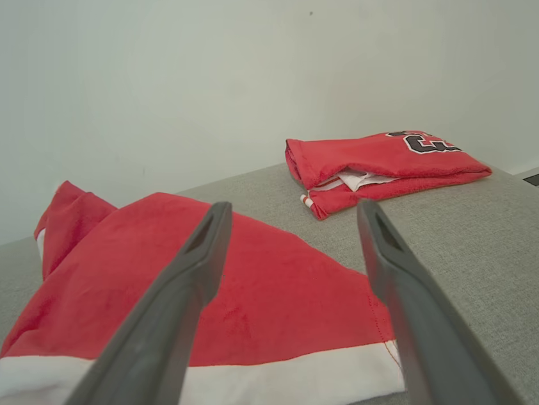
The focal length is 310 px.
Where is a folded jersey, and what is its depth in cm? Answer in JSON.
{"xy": [382, 161], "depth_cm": 35.2}
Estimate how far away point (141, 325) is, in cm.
6.4
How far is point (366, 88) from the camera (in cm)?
63.1
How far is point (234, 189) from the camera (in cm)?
42.0
